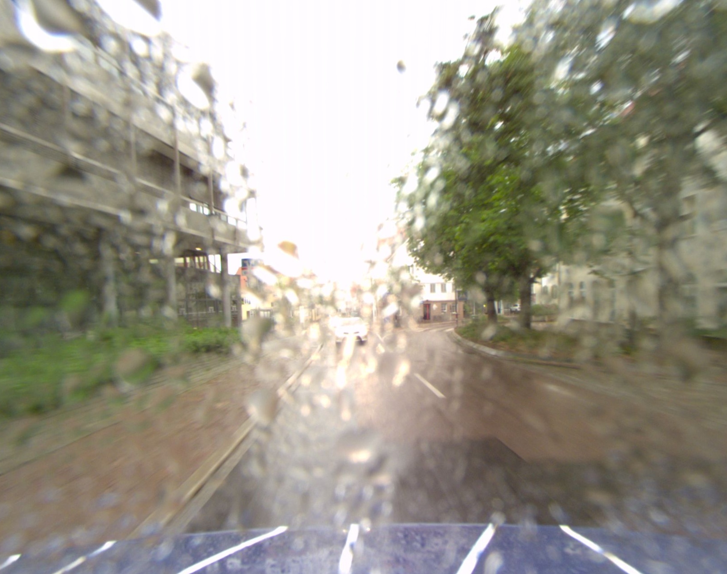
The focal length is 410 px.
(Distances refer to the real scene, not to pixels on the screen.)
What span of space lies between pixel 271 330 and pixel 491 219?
657 inches

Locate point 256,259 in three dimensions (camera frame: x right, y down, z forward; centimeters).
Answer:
(-630, -153, 2387)

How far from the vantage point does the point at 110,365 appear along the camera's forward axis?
23.0 ft

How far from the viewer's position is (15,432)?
4.85 m

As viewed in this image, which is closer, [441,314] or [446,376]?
[446,376]

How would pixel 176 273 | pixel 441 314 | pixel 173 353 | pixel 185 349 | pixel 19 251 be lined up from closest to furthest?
1. pixel 173 353
2. pixel 185 349
3. pixel 19 251
4. pixel 176 273
5. pixel 441 314

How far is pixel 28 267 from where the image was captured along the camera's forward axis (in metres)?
13.9

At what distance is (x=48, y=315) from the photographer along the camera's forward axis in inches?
575

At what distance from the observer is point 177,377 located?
9142 millimetres

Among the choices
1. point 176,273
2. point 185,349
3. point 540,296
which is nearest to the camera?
point 185,349

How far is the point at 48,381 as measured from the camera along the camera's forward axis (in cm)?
565

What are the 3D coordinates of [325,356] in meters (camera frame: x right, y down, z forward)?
(-1.65, 2.94, 16.91)

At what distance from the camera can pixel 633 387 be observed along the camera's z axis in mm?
7996

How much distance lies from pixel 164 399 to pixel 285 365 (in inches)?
228

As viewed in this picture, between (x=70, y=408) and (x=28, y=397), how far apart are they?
1.01 meters

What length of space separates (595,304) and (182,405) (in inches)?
968

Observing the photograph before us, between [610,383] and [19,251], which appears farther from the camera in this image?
[19,251]

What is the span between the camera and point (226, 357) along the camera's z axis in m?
12.8

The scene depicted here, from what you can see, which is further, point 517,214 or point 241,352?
point 517,214

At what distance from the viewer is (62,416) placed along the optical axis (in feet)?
18.0

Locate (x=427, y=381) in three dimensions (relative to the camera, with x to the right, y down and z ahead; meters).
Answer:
(1.42, 2.15, 9.09)

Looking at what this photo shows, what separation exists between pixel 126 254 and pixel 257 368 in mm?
10615

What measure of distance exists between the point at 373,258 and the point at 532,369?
5631 cm
